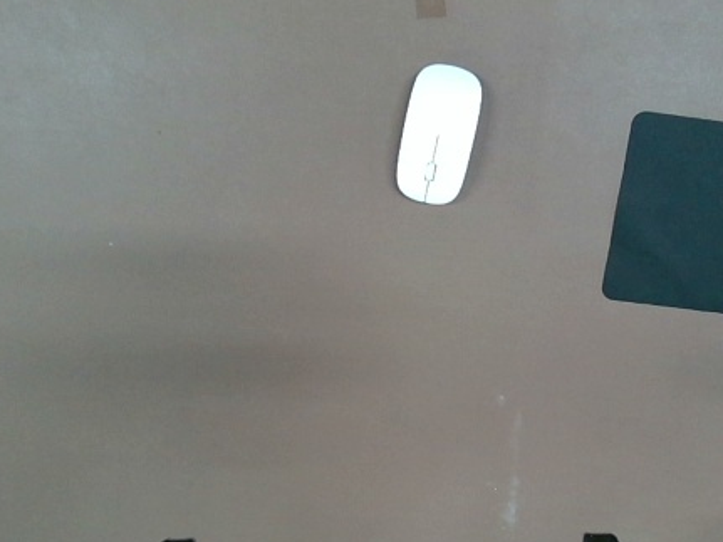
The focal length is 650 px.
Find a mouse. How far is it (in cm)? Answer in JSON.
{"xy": [447, 93], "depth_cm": 53.0}
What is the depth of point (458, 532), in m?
0.635
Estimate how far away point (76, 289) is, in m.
0.583
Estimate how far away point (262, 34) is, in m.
0.530
